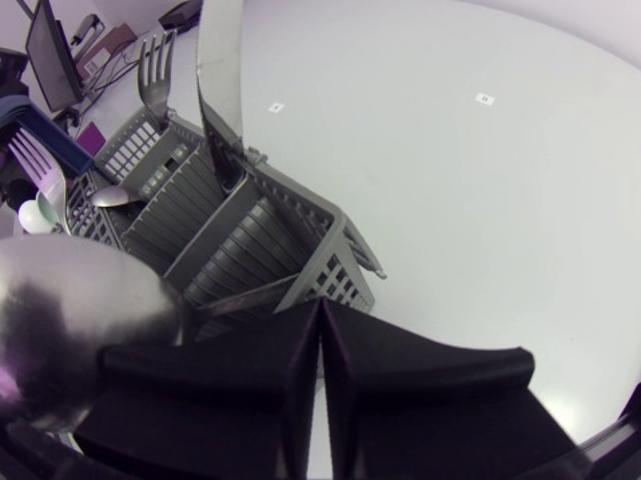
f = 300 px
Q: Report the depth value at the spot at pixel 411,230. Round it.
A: I'd say 22 cm.
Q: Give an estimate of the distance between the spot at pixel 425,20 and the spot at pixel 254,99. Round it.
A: About 28 cm apart.
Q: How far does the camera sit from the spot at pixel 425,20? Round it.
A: 34 cm or so.
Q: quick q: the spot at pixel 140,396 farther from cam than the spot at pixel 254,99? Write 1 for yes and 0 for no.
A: 0
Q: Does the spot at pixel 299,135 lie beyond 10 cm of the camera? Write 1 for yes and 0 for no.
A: 1
